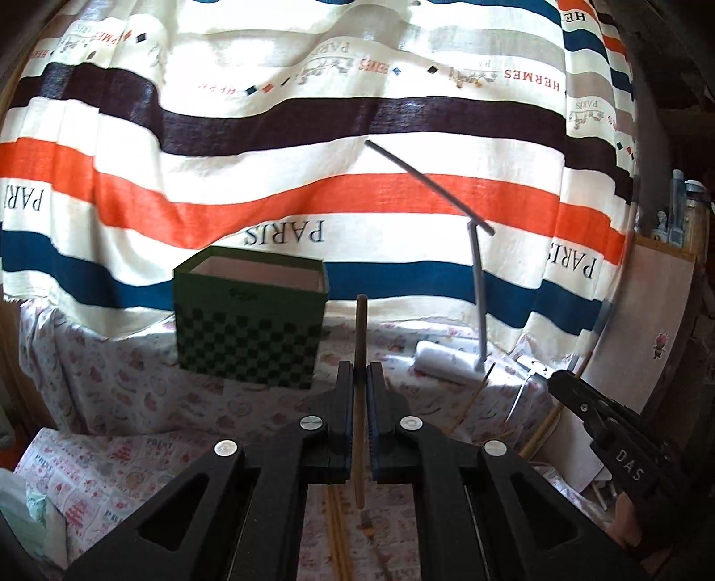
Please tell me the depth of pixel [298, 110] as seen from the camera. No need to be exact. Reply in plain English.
Pixel [298, 110] sits 25 centimetres from the camera.

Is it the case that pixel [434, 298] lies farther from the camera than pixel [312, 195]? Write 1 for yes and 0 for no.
1

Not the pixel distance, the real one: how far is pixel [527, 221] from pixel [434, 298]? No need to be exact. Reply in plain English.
In the real scene, pixel [527, 221] and pixel [434, 298] are separated by 20 centimetres, point to point.

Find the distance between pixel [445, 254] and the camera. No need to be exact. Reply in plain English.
The camera is separated from pixel [445, 254] by 41 centimetres.

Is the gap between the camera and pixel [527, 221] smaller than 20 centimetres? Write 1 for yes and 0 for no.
0

